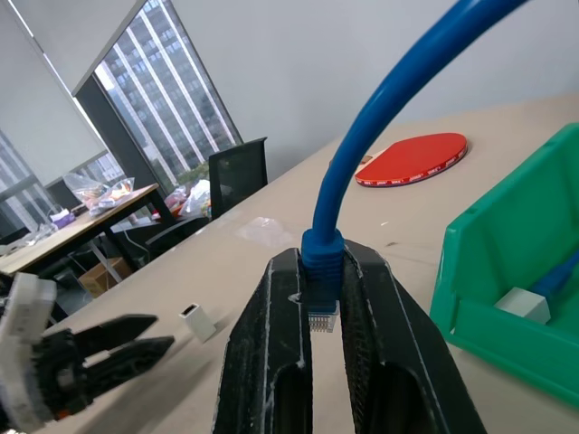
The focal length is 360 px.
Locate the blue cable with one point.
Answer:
[337, 180]

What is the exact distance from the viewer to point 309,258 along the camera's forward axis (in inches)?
3.37

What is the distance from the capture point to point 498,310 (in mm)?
172

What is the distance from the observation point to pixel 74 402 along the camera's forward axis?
0.254 m

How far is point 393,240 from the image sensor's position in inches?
13.74

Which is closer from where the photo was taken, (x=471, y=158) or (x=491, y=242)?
(x=491, y=242)

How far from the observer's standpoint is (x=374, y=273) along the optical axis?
0.247 feet

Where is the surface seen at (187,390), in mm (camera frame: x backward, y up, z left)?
(-283, -138, 78)

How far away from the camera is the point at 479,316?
0.180 m

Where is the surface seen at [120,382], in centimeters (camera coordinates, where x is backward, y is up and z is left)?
(-28.1, -13.2, 13.0)

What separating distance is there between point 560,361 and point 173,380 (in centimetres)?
27.2

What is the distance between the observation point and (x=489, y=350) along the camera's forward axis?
17.5 centimetres

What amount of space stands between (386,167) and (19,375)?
1.530 ft

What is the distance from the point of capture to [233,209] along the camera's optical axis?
73.0 cm

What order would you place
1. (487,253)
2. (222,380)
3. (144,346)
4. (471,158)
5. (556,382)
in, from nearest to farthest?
1. (222,380)
2. (556,382)
3. (487,253)
4. (144,346)
5. (471,158)

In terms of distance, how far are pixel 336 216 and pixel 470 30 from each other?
42 mm

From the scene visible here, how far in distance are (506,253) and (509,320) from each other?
57 millimetres

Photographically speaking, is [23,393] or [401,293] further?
[23,393]
